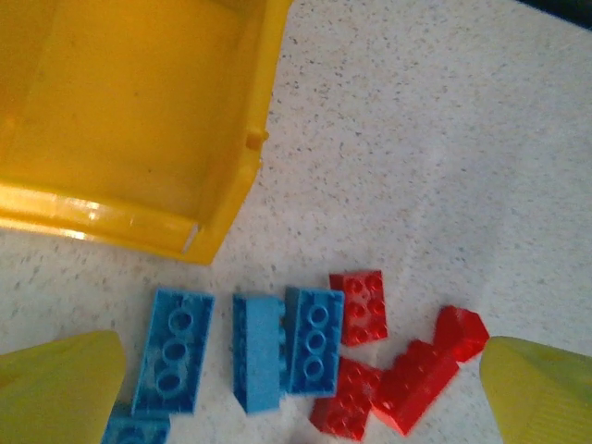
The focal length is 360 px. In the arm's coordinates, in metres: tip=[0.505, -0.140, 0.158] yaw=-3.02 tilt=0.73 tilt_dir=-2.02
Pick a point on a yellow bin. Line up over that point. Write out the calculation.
Yellow bin: pixel (231, 194)
Spot straight below the gripper: (211, 307)
Error right in the picture ≈ -0.002 m
Error up in the picture ≈ 0.055 m
Picture right, in the arm's axes = (cos(yaw), sin(yaw)) = (cos(-3.02), sin(-3.02)) = (-0.993, -0.121)
Picture up, in the arm's axes = (-sin(yaw), cos(yaw)) = (0.121, -0.993)
Move = error right × picture right + error up × picture up = -0.002 × (-0.993, -0.121) + 0.055 × (0.121, -0.993) = (0.009, -0.054) m
New position = tip + move = (0.505, -0.140) + (0.009, -0.054) = (0.514, -0.194) m
Distance to move = √(0.009² + (-0.054)²) = 0.055 m
Lined up before moving (within 0.02 m)? 0.055 ≥ 0.02, so no
